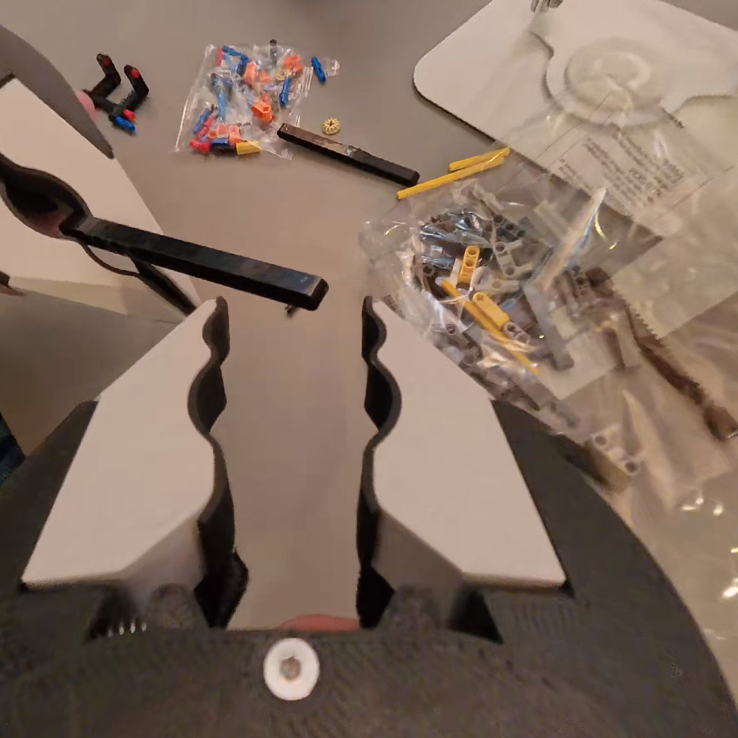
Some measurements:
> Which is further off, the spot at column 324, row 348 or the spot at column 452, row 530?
The spot at column 324, row 348
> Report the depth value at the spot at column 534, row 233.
29 centimetres
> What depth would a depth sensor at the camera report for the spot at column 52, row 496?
7 centimetres
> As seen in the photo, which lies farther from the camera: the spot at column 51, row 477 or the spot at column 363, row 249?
The spot at column 363, row 249
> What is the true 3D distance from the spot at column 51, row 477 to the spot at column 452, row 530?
6 centimetres
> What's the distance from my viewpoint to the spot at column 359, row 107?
33 centimetres
